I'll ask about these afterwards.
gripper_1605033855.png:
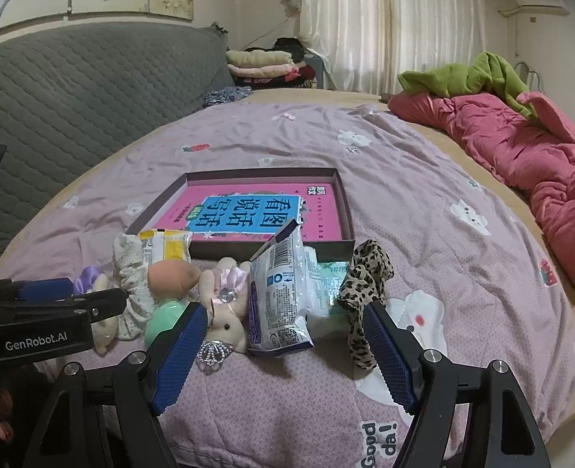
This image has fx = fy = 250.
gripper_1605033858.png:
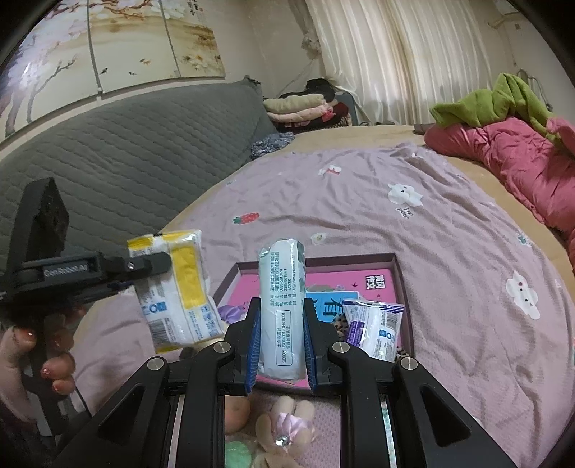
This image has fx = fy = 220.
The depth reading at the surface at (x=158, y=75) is 33.0 in.
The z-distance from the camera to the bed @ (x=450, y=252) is 12.6 in.
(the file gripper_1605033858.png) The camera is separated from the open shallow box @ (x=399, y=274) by 12.0 in.
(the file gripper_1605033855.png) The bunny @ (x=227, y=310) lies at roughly 8.9 in from the camera.
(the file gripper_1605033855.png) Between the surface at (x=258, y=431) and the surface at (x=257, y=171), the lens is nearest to the surface at (x=258, y=431).
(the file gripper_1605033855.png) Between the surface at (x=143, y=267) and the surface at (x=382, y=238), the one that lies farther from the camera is the surface at (x=382, y=238).
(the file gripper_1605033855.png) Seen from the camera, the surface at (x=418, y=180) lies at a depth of 18.0 in.
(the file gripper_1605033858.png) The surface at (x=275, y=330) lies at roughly 4.0 in from the camera.
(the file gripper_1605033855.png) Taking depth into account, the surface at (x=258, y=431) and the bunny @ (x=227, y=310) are 4.5 in apart.
